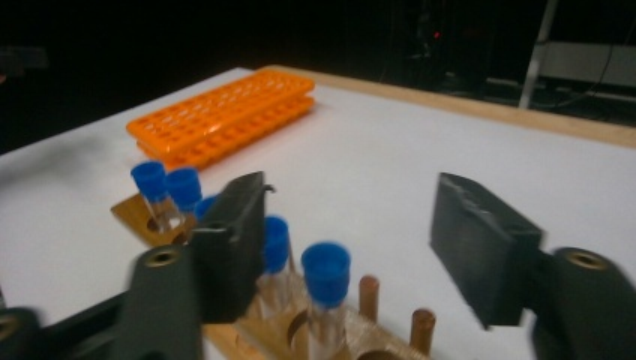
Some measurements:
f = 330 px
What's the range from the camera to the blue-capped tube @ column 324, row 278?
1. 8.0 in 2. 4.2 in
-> 2
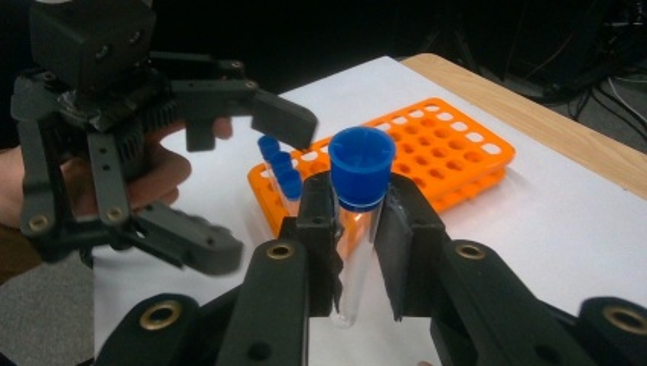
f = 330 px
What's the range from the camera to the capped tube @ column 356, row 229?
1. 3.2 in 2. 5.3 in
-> 1
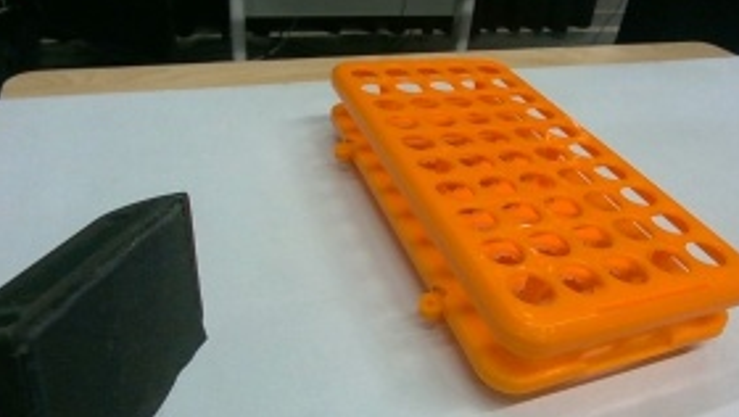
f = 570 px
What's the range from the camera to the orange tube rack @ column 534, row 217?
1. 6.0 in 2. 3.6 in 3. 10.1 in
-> 3
